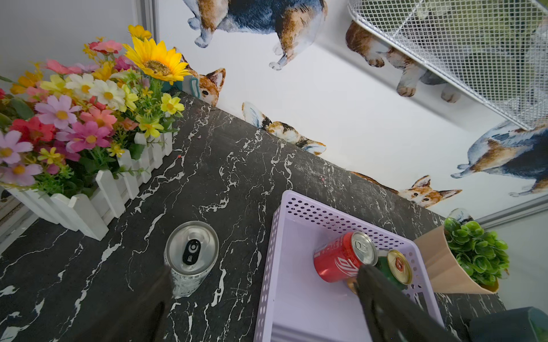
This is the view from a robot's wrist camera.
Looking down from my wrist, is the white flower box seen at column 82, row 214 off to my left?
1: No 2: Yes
2: Yes
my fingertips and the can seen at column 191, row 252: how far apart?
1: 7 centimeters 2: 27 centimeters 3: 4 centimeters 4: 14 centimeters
4: 14 centimeters
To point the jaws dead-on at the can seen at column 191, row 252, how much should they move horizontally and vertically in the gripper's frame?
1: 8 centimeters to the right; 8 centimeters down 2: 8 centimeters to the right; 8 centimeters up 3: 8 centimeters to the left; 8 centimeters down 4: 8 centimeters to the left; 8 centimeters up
3: 8 centimeters to the left; 8 centimeters down
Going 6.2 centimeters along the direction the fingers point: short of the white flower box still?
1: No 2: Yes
2: Yes
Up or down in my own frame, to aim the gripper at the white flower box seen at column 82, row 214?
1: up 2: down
2: down
